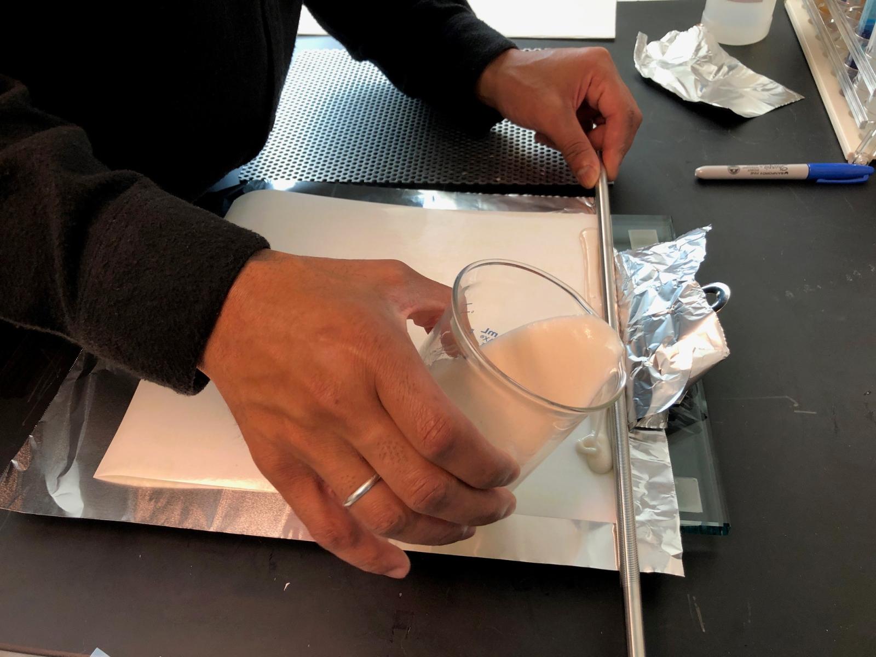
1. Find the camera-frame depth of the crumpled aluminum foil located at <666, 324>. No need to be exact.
45 centimeters.
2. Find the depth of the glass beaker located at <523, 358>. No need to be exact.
35 centimeters.
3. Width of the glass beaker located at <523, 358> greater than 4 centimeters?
Yes.
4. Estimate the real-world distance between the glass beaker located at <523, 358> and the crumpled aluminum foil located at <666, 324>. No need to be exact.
14 centimeters.
